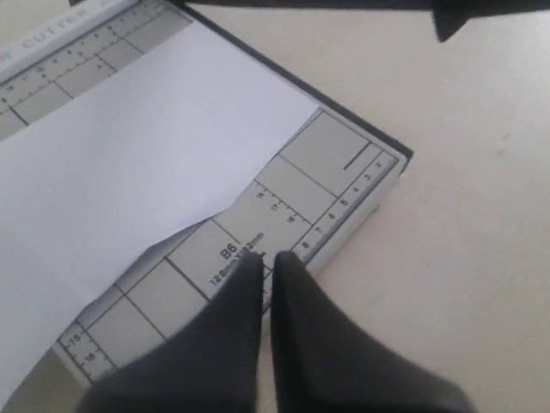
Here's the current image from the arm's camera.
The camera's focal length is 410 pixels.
Prompt: Toward the paper at (x=155, y=150): must the grey gridded cutter board at (x=329, y=178) shift left or right in the frame?
Response: left

Prompt: Does moving the gripper forward 230 millimetres result in the fingertips passing the paper at (x=155, y=150)?
Response: Yes

Prompt: Advancing 200 millimetres: do the gripper fingertips stop short of the grey gridded cutter board at (x=329, y=178)?
Response: No

